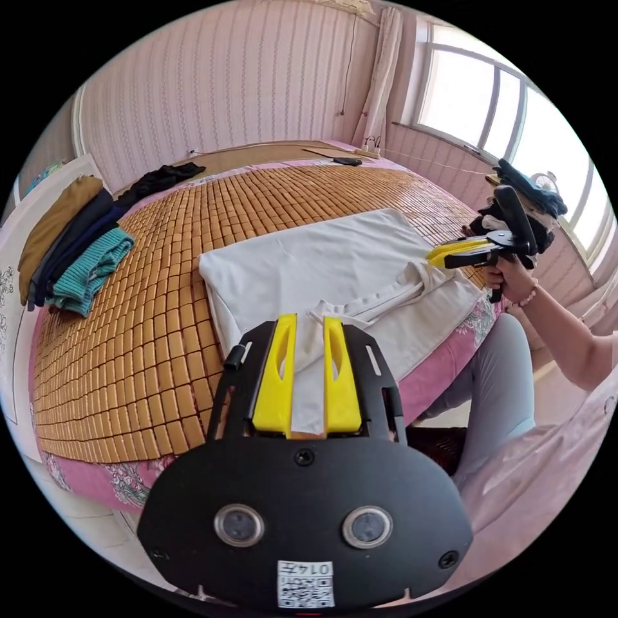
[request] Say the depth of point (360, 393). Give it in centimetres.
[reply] About 7.1cm.
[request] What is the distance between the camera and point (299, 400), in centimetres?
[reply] Depth: 20.3cm.
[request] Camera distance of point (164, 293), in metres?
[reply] 0.271m from the camera.
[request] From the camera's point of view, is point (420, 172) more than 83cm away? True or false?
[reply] True
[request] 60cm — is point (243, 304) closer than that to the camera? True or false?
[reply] True
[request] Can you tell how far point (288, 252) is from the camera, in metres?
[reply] About 0.332m.
